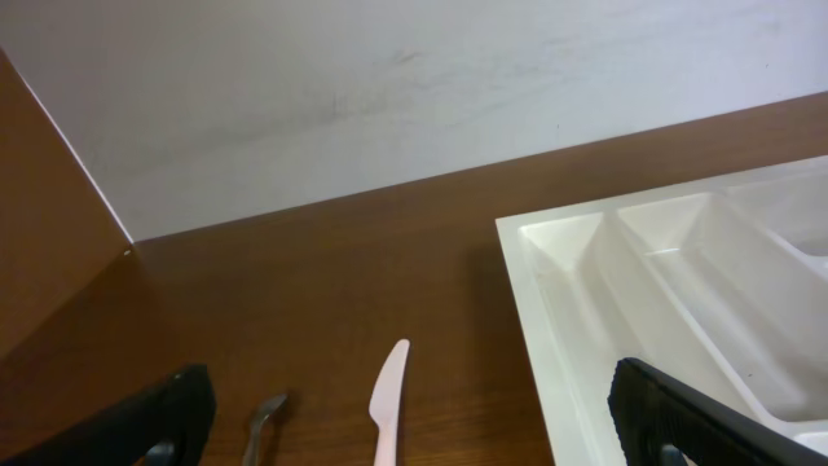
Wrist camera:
From the middle of the image, which direction, left or right, should a sideways sweep go so that it reaches the border having never met the thin metal utensil at (268, 407)?
Right
With the camera turning rightward, would whatever is at the centre of the current view leave the shot earlier or later than the thin metal utensil at (268, 407)?
Later
